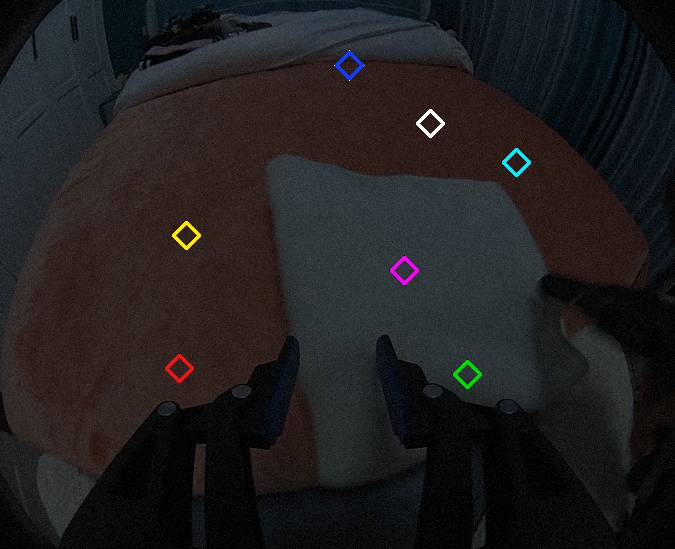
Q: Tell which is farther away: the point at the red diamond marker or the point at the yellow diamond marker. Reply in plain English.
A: Between the point at the red diamond marker and the point at the yellow diamond marker, the one lying at greater depth is the point at the yellow diamond marker.
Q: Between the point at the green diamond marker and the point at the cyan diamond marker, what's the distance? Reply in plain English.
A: distance from the point at the green diamond marker to the point at the cyan diamond marker is roughly 20 inches
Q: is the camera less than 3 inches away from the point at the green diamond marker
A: No.
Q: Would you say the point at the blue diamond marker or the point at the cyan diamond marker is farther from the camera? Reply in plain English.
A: When the point at the blue diamond marker and the point at the cyan diamond marker are compared by camera distance, the farther is the point at the blue diamond marker.
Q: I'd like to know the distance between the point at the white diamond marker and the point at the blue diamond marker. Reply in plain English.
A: Going straight from the point at the white diamond marker to the point at the blue diamond marker covers 22 inches.
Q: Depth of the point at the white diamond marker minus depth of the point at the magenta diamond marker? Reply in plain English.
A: The depth of the point at the white diamond marker minus the depth of the point at the magenta diamond marker comes out to 11 inches.
